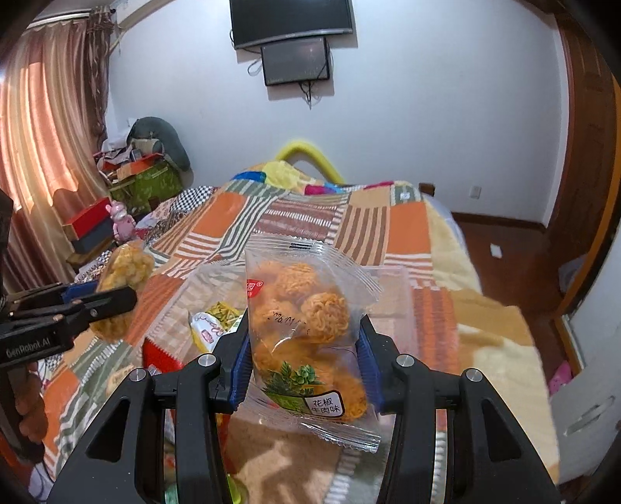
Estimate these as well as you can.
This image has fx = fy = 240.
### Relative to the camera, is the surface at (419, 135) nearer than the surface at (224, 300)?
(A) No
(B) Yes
(A) No

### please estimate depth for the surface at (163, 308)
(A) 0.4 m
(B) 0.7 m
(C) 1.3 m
(A) 0.4 m

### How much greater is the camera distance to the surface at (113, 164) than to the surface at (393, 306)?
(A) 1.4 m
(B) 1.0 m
(B) 1.0 m

